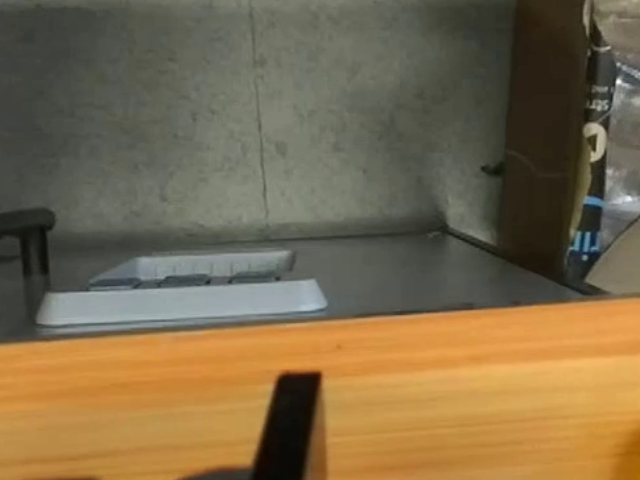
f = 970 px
Q1. At what distance from the camera does the point at x=573, y=1 appear? Use millimeters.
A1. 618 millimetres.

Q2. What depth does the camera see the point at x=570, y=329 at? Use millimeters.
A2. 274 millimetres.

Q3. I'd like to know which is nearer the camera: the point at x=53, y=334 or the point at x=292, y=42.
A3. The point at x=53, y=334.

Q4. which of the point at x=136, y=81 and the point at x=148, y=356 does the camera see from farther away
A4. The point at x=136, y=81.

Q5. From where this photo was taken, how far away is the point at x=341, y=409? Use millimeters.
A5. 275 millimetres.

